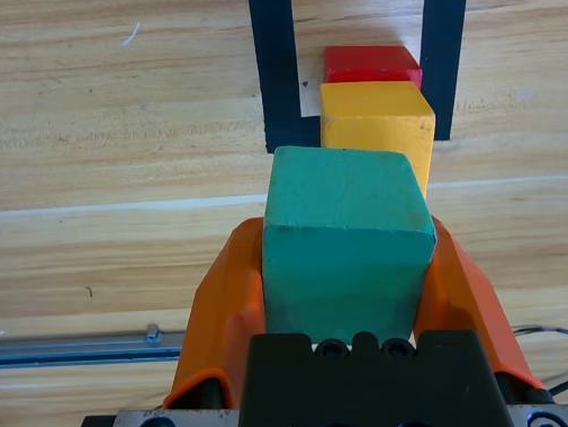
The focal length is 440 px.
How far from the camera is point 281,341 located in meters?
0.08

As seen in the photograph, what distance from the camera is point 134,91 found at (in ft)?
0.76

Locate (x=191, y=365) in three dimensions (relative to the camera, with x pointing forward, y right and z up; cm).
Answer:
(8.7, -1.8, -3.0)

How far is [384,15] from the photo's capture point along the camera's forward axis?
0.674 ft

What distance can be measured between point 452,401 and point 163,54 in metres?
0.21

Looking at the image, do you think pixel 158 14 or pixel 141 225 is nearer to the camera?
pixel 158 14

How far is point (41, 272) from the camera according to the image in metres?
0.31

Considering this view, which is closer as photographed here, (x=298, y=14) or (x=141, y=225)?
(x=298, y=14)

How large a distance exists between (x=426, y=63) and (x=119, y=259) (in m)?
0.22

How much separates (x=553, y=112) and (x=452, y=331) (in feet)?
0.67

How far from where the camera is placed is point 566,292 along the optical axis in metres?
0.30

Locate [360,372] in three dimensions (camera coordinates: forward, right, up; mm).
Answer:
(70, 12, -25)

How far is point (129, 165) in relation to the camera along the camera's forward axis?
0.844 feet

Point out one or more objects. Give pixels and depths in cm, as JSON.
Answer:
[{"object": "red cube", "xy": [372, 64], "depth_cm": 18.7}, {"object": "yellow cube", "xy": [378, 130], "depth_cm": 15.4}, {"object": "green cube", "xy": [339, 242], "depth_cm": 10.5}, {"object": "rectangle", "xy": [276, 68], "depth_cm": 22.2}]

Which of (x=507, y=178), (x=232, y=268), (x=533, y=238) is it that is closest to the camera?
(x=232, y=268)

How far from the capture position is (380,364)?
72 millimetres

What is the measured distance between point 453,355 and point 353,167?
6.2 cm

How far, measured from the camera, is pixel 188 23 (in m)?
0.21
